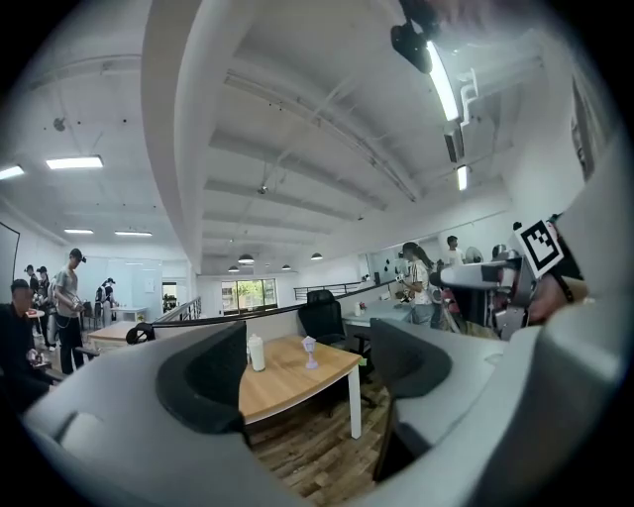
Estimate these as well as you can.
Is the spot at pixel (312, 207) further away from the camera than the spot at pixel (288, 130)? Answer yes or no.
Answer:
yes
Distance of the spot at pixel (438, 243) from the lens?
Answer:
roughly 13.8ft
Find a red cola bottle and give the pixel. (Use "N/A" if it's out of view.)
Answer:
N/A
